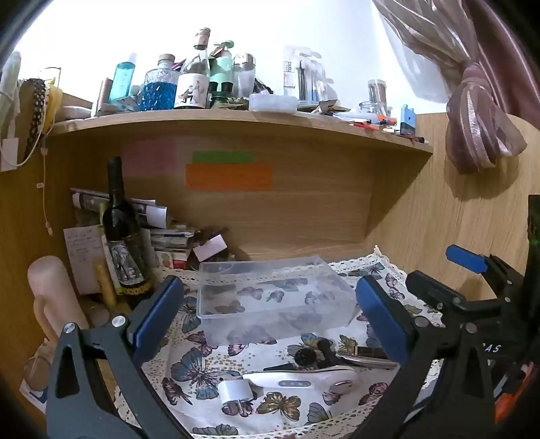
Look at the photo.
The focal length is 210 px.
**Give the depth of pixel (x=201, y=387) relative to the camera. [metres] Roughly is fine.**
approximately 0.20 metres

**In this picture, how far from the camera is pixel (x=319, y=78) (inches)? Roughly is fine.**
approximately 17 inches

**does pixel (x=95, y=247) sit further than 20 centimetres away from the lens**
yes

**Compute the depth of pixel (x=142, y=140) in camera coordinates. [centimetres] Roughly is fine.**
approximately 40 centimetres

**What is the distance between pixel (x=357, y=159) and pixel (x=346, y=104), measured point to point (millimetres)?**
approximately 170 millimetres

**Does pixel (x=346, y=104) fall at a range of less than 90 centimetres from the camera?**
yes

